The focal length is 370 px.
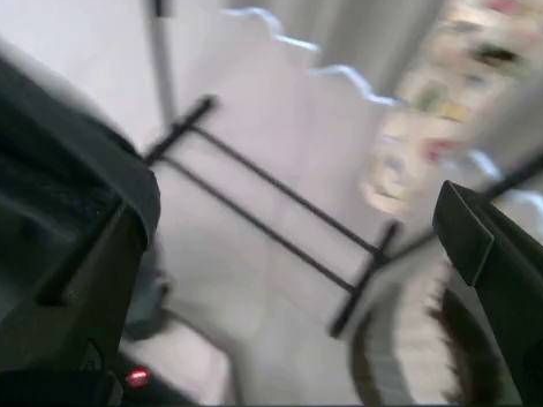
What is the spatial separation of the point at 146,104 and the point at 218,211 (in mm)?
434

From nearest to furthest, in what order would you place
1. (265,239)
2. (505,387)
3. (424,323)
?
(424,323) < (505,387) < (265,239)

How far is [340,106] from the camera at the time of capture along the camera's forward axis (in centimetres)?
130.5

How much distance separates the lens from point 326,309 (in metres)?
1.014

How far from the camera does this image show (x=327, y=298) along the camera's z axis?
1.028m

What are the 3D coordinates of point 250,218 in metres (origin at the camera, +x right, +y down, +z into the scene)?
(-0.059, 0.043, 1.085)

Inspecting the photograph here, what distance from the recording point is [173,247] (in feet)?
3.336

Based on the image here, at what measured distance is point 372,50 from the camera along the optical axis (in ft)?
4.033

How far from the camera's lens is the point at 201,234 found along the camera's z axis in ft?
3.422

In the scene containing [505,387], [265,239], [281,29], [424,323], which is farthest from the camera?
[281,29]

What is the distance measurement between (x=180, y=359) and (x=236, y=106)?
2.710ft

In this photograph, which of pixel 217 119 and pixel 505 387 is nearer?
pixel 505 387

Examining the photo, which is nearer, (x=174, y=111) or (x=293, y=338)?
(x=293, y=338)

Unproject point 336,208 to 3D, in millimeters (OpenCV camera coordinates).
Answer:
(199, 13, 1142)

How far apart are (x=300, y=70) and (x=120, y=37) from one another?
0.639 m

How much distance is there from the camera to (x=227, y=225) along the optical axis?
3.498 ft

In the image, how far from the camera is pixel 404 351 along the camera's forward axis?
2.148ft

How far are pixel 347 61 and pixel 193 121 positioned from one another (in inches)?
23.45

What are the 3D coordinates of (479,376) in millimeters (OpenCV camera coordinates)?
(479, 399, 848)

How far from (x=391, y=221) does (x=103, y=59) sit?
108.0 centimetres

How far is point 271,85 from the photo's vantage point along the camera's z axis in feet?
4.246

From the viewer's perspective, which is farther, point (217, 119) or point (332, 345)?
point (217, 119)

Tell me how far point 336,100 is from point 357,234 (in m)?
0.497
